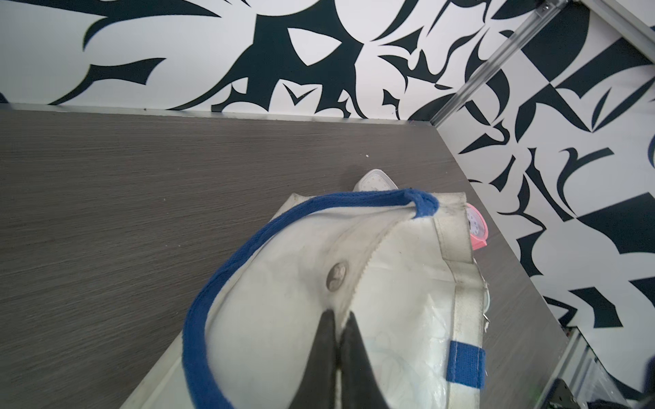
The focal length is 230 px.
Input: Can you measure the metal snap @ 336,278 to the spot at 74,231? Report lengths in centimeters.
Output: ~37 centimeters
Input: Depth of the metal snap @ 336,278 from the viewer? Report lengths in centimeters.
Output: ~10 centimeters
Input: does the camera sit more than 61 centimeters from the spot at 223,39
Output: no
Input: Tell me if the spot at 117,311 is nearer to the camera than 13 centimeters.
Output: no
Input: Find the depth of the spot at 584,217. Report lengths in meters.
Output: ~0.60 meters
